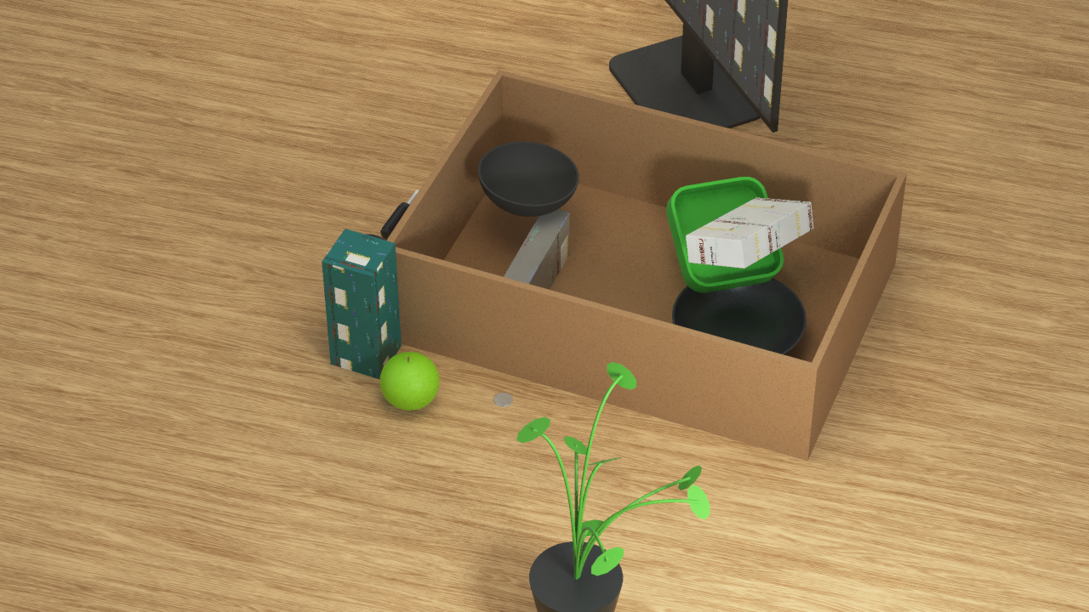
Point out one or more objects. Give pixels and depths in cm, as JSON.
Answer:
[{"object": "bowl", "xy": [527, 178], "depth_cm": 362.1}, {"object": "coin", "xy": [503, 399], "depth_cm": 343.8}]

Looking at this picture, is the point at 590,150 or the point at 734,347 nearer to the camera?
the point at 734,347

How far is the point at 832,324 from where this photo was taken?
129.92 inches

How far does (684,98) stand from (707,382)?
67.6 centimetres

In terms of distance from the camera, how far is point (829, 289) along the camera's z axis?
3586 millimetres

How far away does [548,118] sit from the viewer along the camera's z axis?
12.074ft

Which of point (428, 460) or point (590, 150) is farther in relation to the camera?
point (590, 150)

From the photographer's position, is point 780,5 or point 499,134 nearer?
point 780,5

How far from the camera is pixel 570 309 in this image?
3.342 m

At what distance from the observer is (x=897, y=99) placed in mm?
3884

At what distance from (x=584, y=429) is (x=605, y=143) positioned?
0.478m

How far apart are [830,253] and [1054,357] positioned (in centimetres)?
35.1

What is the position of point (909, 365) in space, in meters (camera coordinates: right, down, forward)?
(0.491, 0.081, 3.484)

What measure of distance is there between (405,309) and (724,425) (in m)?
0.457

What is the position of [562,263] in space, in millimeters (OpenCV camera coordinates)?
(26, -60, 3615)

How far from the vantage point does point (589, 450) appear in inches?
116.33

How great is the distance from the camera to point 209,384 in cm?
346.2

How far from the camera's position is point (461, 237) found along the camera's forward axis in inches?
144.24
